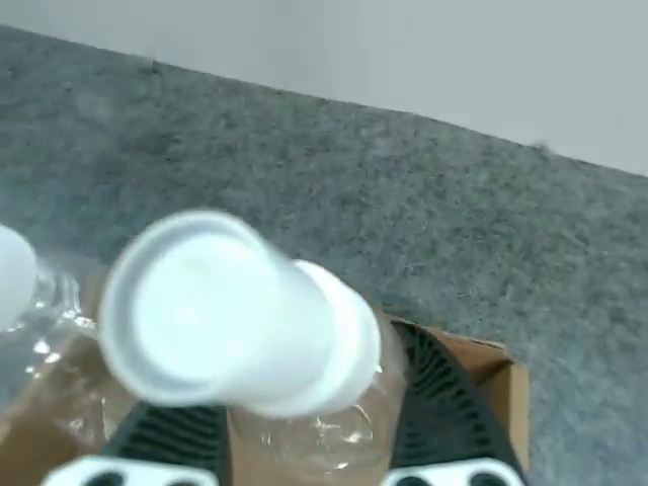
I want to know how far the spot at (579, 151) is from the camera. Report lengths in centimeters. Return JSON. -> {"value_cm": 25.1}
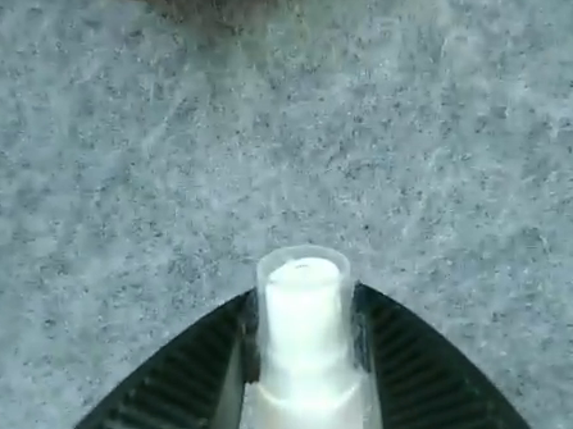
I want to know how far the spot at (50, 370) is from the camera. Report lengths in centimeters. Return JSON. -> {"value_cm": 18.4}
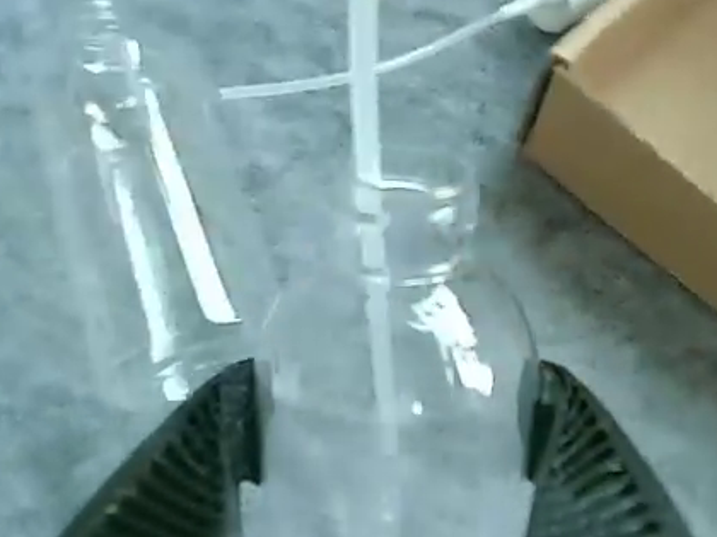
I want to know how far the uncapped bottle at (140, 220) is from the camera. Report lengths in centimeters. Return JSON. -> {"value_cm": 20.6}
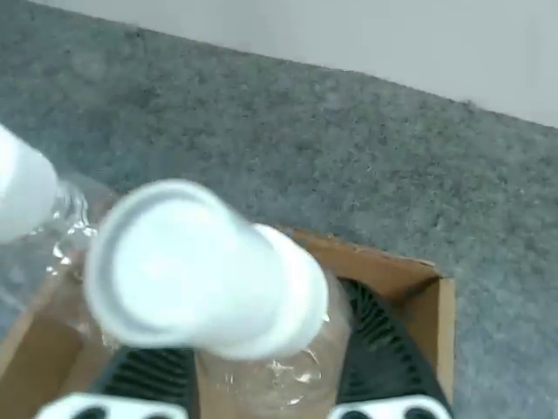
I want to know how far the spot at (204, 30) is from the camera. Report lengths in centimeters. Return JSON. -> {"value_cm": 27.3}
